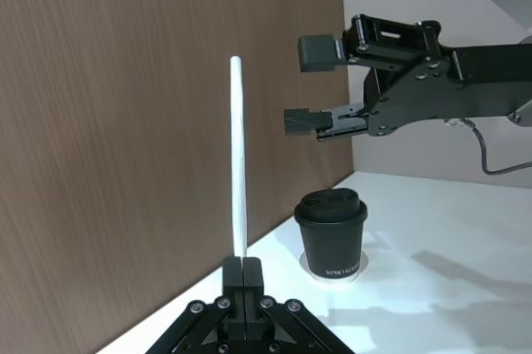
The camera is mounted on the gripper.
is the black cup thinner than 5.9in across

Yes.

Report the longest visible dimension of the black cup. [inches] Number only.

4.4

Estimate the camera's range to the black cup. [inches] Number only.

17.0

